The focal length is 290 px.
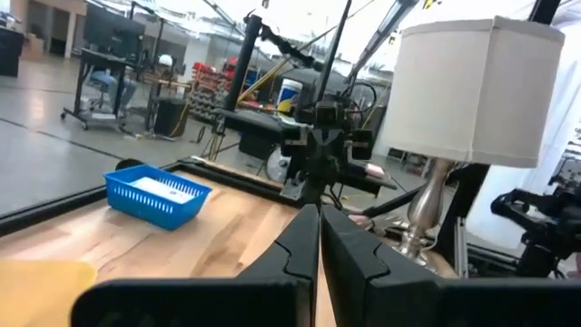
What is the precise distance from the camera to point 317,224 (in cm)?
8.6

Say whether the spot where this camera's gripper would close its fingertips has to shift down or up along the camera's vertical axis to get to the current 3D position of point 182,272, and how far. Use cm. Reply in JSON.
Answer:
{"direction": "down", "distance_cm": 13.9}

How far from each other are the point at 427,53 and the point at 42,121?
138.54 inches

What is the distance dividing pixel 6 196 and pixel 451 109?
7.235 ft

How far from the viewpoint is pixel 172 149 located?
10.050 ft

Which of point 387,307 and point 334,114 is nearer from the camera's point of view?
point 387,307

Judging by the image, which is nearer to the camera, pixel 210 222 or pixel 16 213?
pixel 16 213

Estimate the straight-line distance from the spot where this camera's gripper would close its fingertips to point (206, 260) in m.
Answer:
0.42

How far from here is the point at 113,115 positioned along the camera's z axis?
341.2cm

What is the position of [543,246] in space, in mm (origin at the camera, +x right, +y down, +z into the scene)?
(687, 220, 798)

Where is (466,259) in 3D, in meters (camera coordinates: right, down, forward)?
(0.469, 0.252, 0.790)

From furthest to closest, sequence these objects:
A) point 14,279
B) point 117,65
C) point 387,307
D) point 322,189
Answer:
1. point 117,65
2. point 322,189
3. point 14,279
4. point 387,307

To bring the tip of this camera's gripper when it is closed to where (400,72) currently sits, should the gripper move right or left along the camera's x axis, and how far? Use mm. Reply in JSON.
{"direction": "right", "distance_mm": 171}

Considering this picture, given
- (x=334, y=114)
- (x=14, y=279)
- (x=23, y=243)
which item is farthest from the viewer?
(x=334, y=114)

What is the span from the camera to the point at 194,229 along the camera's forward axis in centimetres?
56.8

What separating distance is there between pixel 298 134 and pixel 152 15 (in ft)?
12.71

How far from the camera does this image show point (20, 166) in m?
1.95

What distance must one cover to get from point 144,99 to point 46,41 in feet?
5.50

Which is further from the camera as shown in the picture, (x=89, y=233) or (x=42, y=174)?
(x=42, y=174)

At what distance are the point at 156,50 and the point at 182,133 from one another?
1171 mm

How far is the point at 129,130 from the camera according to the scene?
10.656ft

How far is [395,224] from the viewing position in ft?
2.74

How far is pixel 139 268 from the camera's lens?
0.42 m

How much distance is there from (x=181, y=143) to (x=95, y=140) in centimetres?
83.3

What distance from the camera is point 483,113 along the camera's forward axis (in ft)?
1.40

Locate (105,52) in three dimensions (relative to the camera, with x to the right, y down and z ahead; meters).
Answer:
(-2.268, -1.383, 3.524)

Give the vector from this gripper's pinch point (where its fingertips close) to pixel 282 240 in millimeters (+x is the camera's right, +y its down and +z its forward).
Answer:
(-13, 0, -34)
